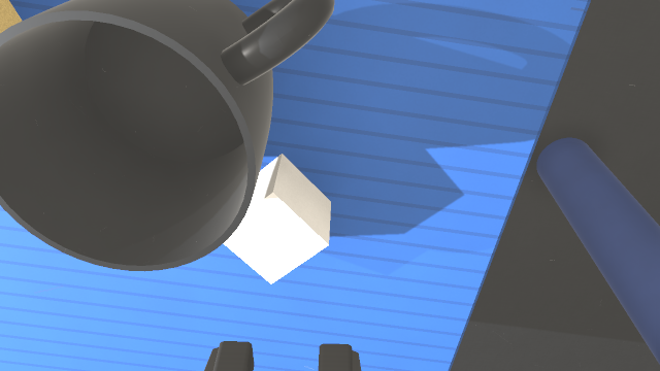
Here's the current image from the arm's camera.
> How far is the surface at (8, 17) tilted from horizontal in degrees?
Approx. 90°.
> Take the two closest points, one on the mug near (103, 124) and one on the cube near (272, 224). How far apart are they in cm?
Approx. 1.0 cm.
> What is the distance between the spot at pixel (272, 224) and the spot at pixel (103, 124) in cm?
Approx. 7.2 cm.
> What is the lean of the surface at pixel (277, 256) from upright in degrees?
Approx. 90°.
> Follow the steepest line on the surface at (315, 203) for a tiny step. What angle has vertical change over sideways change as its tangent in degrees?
Approx. 90°.
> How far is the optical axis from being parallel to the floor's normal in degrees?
Approx. 31°.
